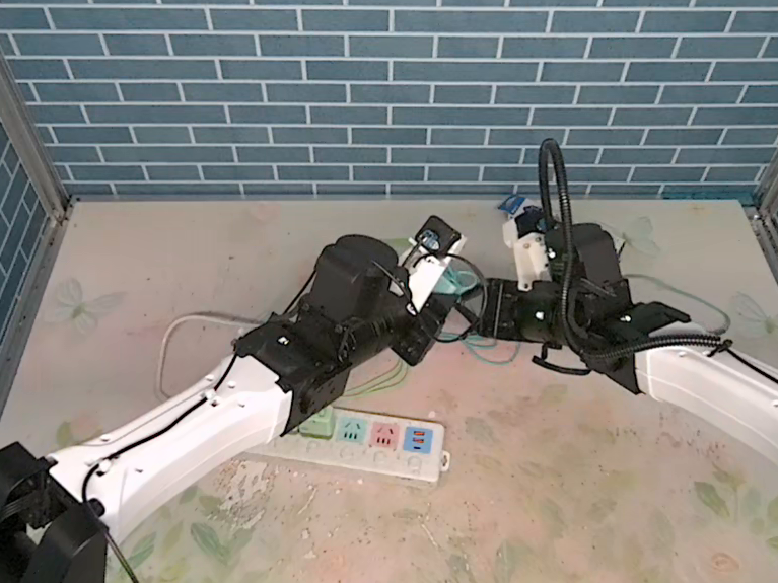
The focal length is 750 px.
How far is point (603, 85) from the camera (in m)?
1.111
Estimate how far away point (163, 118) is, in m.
1.150
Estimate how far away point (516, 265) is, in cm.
83.0
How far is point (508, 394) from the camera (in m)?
1.007
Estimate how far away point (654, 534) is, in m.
0.889
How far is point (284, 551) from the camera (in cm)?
86.9
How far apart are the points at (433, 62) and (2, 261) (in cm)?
70.3
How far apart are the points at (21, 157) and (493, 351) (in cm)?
79.3
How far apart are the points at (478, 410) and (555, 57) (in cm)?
51.1
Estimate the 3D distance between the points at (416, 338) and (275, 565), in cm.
33.9
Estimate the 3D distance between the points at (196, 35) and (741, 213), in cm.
90.9
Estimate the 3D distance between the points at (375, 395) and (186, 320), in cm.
28.7
